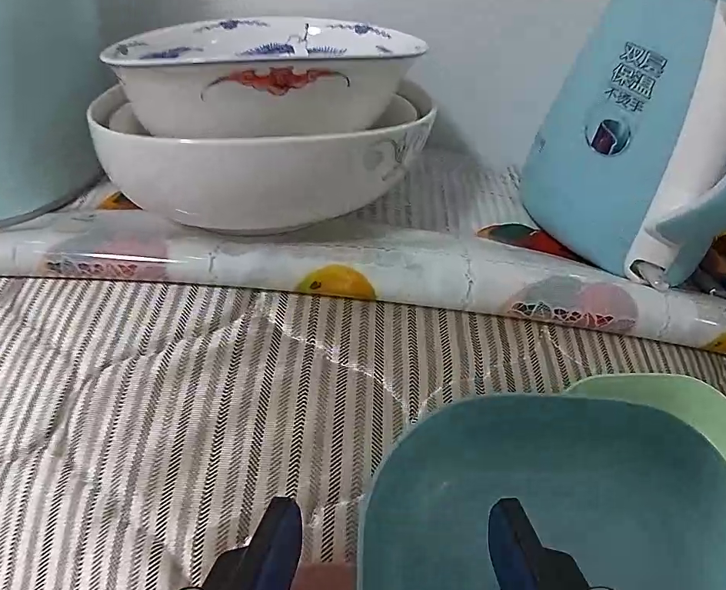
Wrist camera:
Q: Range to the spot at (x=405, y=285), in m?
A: 0.225 m
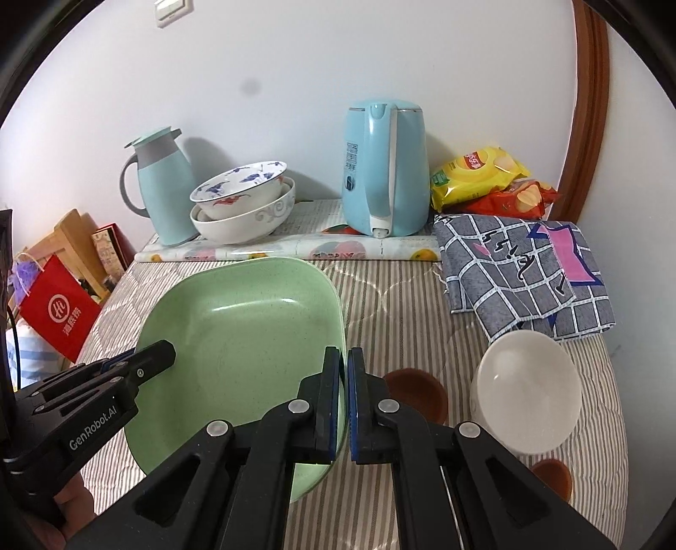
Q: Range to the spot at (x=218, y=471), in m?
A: 0.048 m
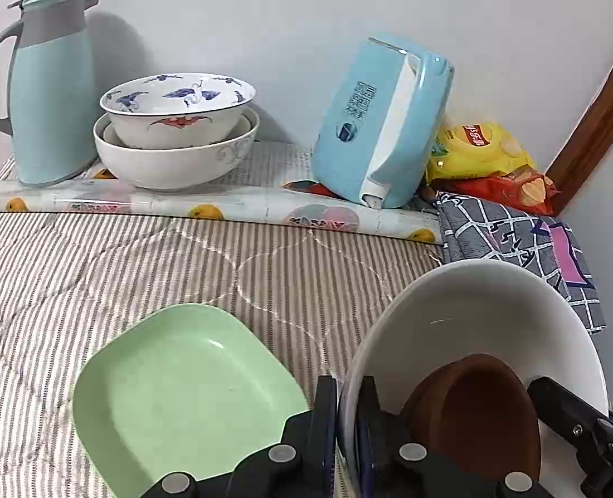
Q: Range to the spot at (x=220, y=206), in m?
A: 0.344 m
